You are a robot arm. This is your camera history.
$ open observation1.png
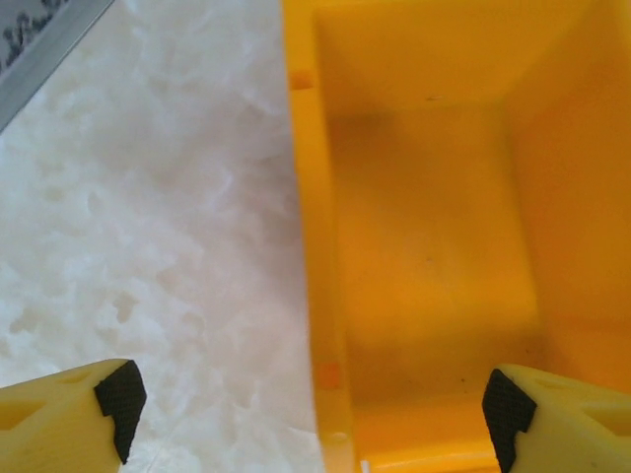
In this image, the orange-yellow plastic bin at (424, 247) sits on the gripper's right.
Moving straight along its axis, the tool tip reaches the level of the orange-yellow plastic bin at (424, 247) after 100 mm.
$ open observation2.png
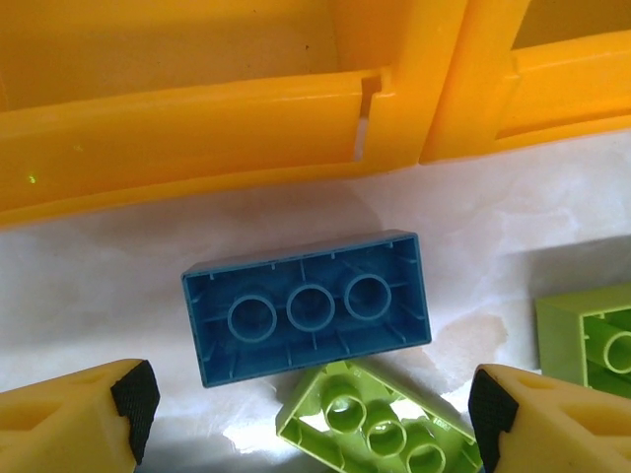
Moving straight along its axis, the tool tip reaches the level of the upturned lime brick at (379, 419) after 15 mm.
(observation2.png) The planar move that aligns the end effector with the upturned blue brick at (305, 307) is 2 mm left and 6 mm up.
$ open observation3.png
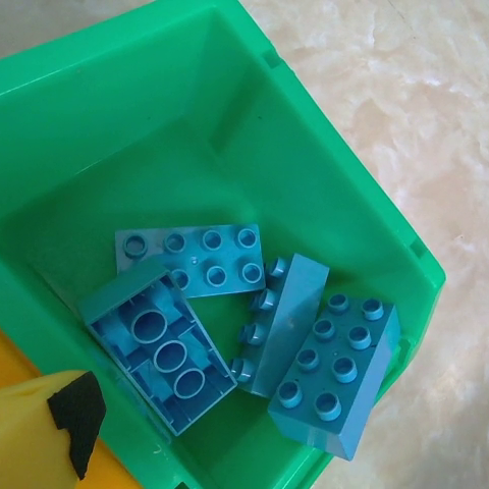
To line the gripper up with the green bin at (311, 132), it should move 5 mm right and 45 mm up.
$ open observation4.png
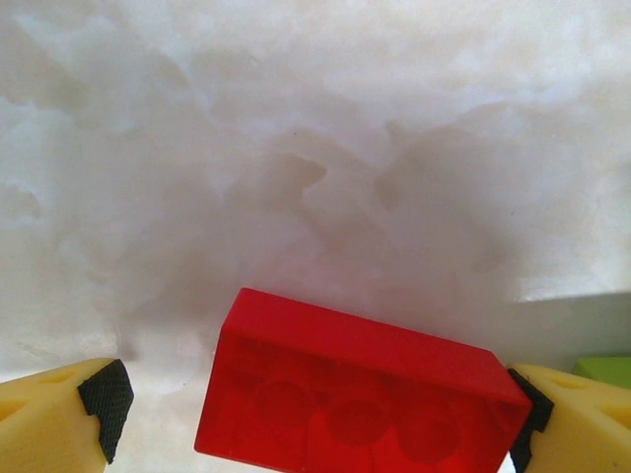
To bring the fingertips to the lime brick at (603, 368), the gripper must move 71 mm right, 3 mm up and 1 mm forward.
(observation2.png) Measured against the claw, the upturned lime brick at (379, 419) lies right.
